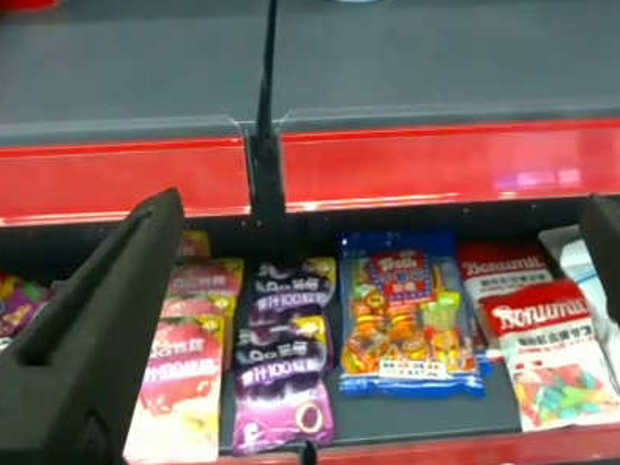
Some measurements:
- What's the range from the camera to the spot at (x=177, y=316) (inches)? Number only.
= 25.4
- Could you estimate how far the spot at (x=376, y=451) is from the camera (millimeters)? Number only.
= 556
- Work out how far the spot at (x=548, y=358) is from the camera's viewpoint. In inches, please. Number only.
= 22.9
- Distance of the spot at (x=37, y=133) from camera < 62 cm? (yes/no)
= yes
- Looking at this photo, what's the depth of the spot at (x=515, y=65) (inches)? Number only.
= 11.4
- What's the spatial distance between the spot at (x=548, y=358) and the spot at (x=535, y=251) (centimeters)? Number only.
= 18.0
